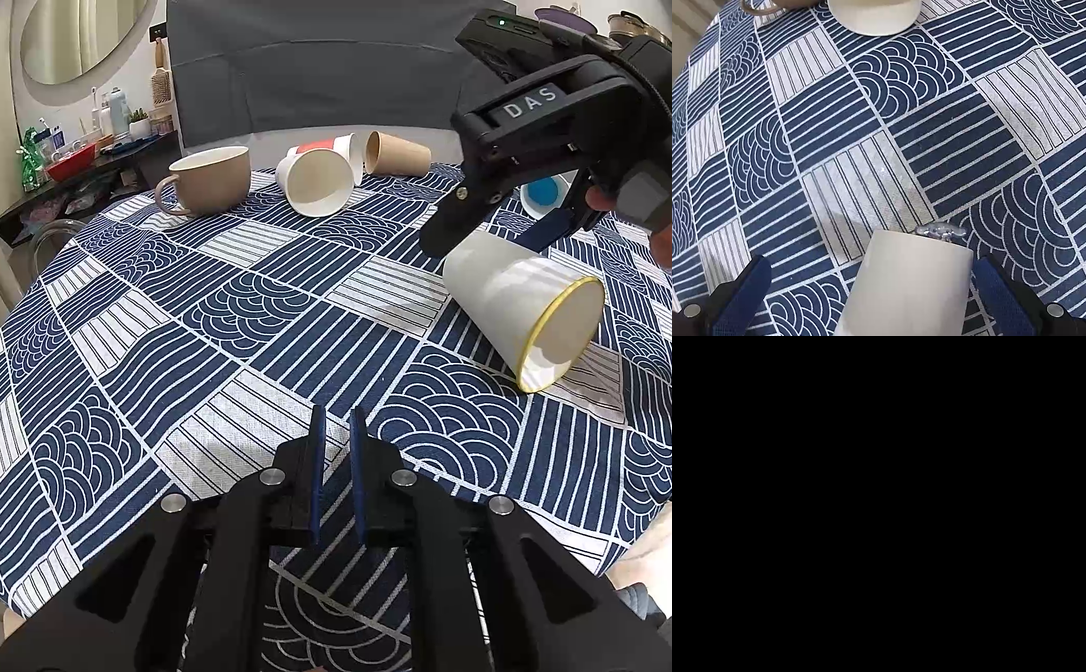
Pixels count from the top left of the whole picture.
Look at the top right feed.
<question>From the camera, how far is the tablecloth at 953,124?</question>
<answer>Estimated at 165 millimeters.</answer>
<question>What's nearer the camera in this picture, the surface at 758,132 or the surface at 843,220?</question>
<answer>Going with the surface at 843,220.</answer>
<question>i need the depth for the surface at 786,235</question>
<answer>Roughly 178 millimeters.</answer>
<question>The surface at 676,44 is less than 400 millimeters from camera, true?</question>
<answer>No.</answer>
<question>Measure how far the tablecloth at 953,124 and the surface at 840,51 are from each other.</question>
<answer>125 millimeters</answer>
